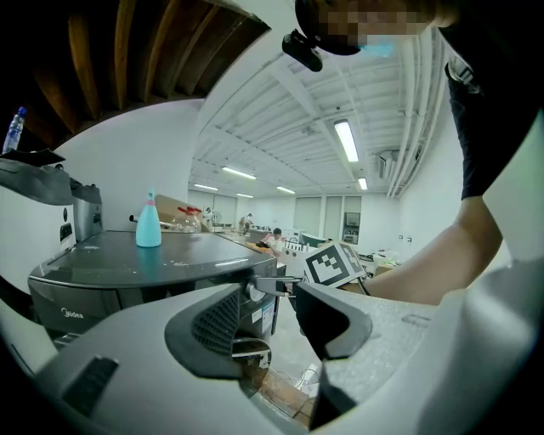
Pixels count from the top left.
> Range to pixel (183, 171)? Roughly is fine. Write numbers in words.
One hundred forty-three centimetres
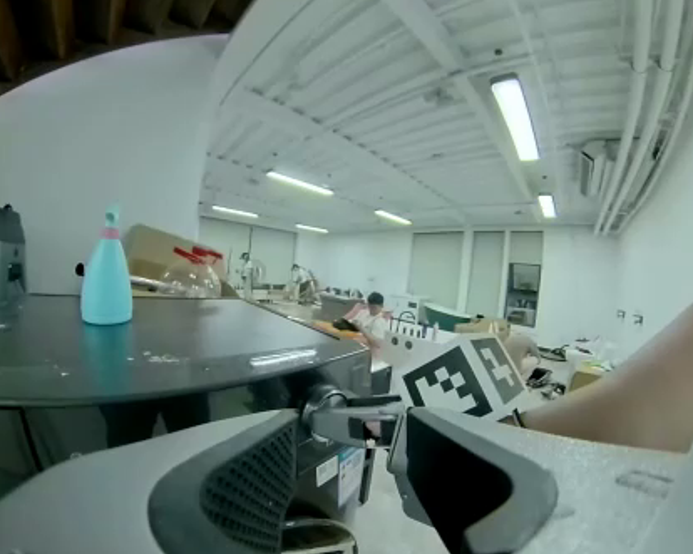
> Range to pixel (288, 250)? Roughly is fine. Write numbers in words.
Six hundred twenty-four centimetres
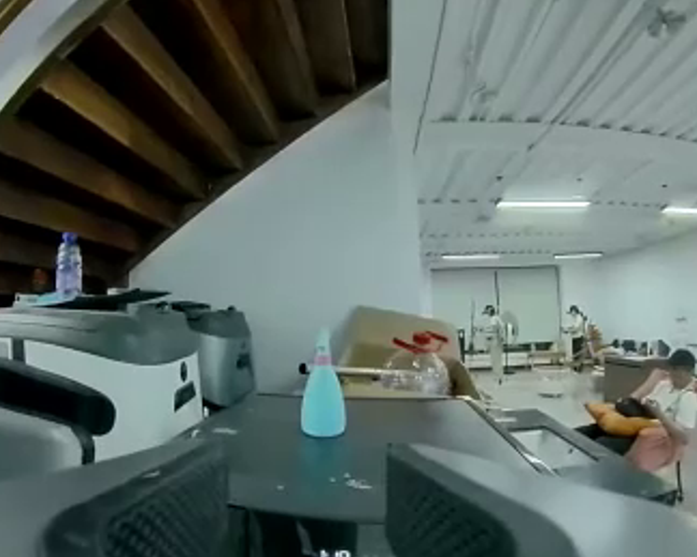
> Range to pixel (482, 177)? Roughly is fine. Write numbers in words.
Three hundred seventy-one centimetres
